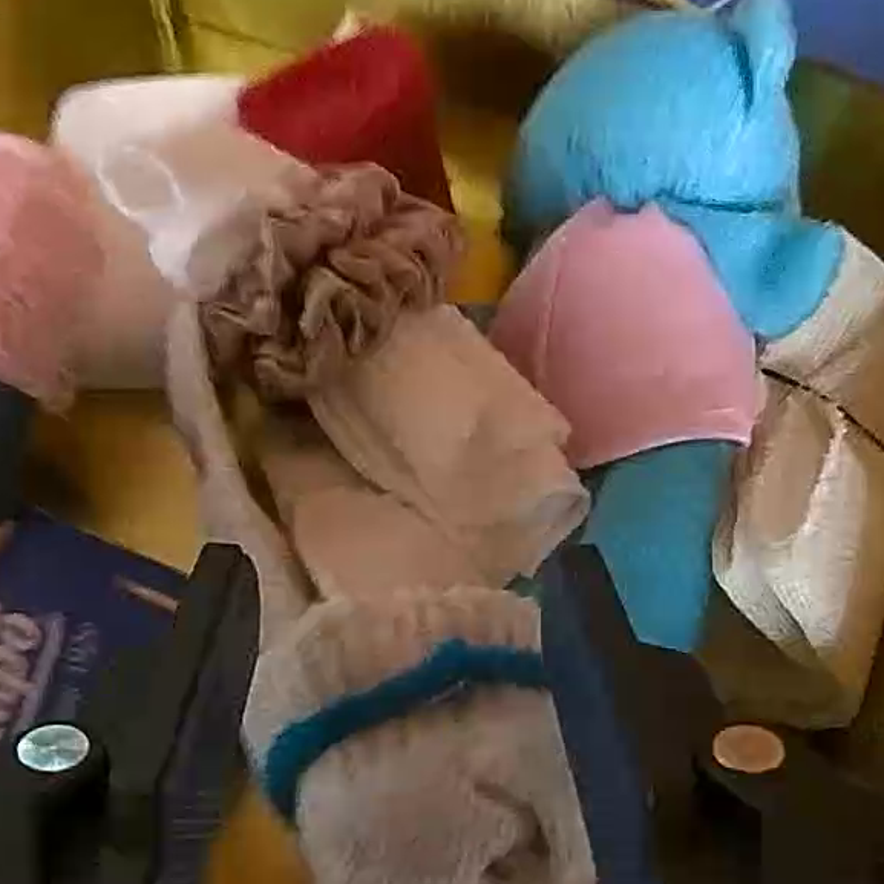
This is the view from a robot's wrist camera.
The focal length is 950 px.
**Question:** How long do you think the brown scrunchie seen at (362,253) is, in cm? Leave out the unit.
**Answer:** 5

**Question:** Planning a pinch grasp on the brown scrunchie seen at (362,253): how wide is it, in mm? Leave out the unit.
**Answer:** 30

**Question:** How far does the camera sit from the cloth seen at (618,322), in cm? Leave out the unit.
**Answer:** 18

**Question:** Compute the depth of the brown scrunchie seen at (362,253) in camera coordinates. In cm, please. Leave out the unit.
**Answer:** 17

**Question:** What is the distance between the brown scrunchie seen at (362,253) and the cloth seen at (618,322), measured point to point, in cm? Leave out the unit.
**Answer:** 5

